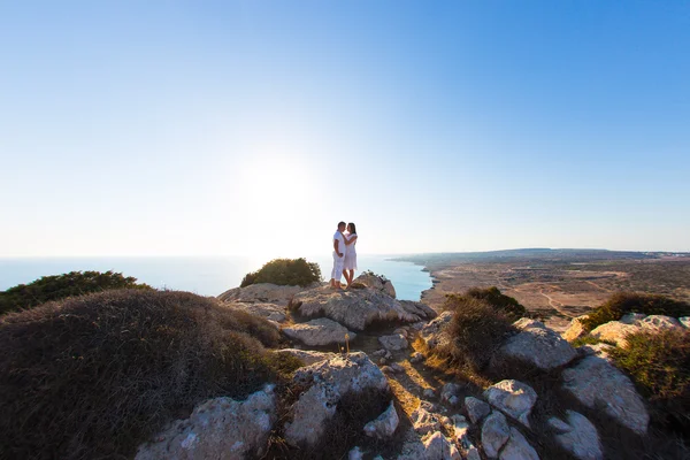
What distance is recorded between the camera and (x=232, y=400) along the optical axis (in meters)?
4.20

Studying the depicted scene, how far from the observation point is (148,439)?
12.0ft

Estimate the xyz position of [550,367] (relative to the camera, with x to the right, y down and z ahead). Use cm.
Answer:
(398, 267, 541)

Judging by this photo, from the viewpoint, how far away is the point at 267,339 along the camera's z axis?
7266 mm

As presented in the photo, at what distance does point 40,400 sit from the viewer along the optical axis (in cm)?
356

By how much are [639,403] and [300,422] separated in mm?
5645

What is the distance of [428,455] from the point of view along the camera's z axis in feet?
13.0

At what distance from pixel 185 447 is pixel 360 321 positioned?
6.76 m

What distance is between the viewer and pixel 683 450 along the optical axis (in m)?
4.13

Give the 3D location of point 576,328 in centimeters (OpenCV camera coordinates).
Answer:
(671, 285, 808)

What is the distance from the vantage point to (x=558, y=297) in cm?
5916

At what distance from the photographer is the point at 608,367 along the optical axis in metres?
5.26

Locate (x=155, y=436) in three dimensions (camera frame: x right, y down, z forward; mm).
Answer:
(-2509, 2738, 3699)

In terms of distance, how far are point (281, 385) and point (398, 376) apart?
333cm

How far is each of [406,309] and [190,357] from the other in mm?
9241

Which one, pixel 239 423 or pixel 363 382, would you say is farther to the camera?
pixel 363 382

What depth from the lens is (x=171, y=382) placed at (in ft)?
13.5

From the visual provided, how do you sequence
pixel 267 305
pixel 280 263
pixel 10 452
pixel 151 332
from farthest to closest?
1. pixel 280 263
2. pixel 267 305
3. pixel 151 332
4. pixel 10 452

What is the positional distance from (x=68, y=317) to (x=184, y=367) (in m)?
2.07

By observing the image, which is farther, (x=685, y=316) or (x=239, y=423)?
(x=685, y=316)

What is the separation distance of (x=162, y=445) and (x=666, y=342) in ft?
26.9

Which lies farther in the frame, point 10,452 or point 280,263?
point 280,263

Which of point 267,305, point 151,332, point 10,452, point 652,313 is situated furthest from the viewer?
point 267,305
